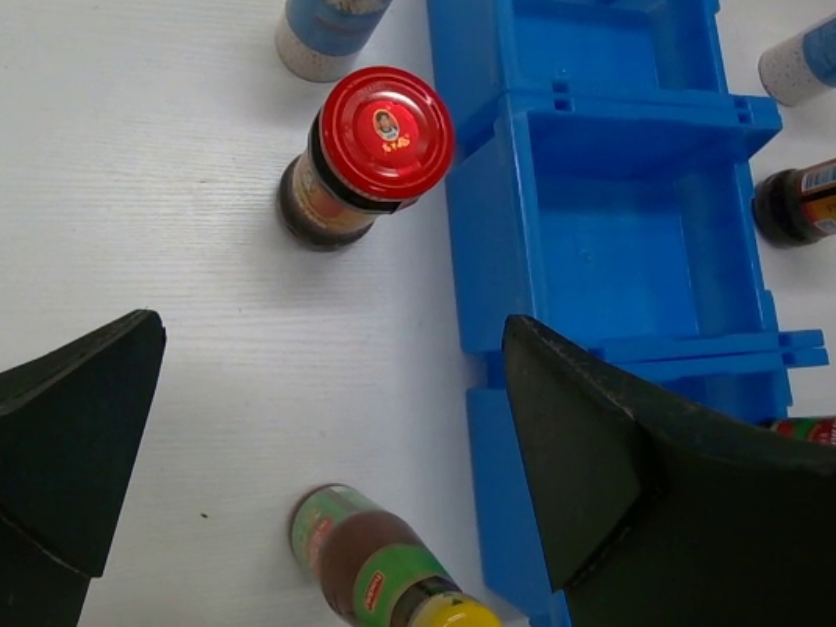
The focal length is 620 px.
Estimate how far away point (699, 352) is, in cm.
34.2
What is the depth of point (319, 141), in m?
0.287
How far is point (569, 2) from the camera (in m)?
0.502
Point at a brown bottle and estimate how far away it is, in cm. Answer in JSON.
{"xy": [808, 200], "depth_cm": 47.8}
